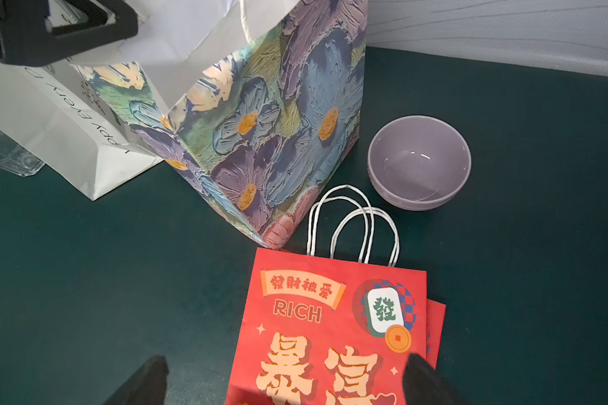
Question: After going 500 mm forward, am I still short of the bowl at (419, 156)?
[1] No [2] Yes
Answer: [1]

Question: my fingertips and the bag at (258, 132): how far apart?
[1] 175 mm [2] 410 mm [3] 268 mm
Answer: [1]

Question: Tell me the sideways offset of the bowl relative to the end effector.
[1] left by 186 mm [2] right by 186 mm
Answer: [2]

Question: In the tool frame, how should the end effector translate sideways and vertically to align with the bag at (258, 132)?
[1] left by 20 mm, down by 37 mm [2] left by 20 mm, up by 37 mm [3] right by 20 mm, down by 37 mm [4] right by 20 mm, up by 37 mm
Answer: [2]

